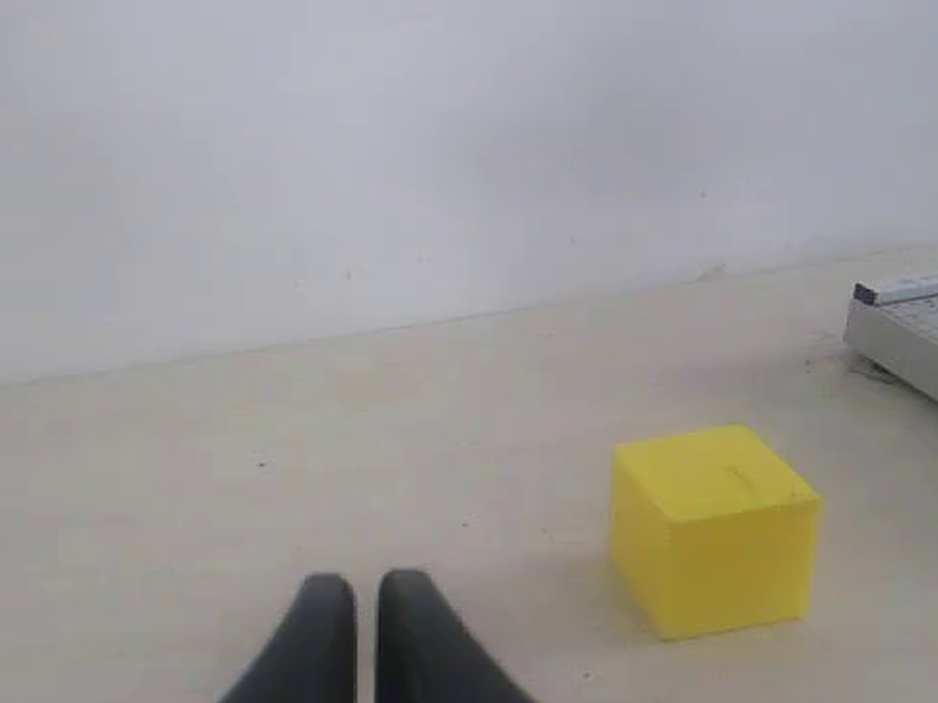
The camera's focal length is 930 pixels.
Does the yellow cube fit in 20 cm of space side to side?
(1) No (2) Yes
(2) Yes
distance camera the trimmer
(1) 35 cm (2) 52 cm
(2) 52 cm
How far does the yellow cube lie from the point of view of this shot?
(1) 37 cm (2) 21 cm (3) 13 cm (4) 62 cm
(1) 37 cm
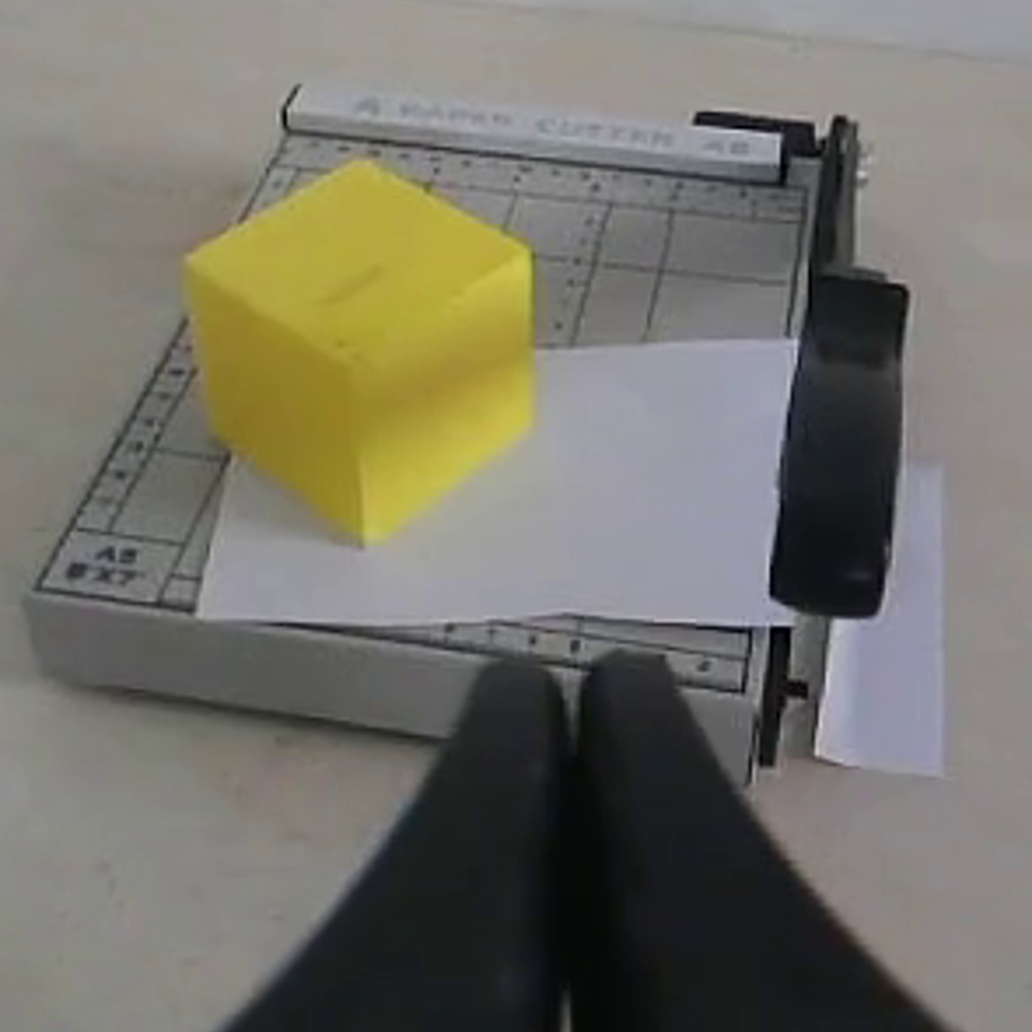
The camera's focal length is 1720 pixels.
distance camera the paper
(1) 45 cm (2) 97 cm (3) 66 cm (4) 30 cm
(1) 45 cm
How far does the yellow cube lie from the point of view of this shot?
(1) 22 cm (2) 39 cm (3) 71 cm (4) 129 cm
(2) 39 cm
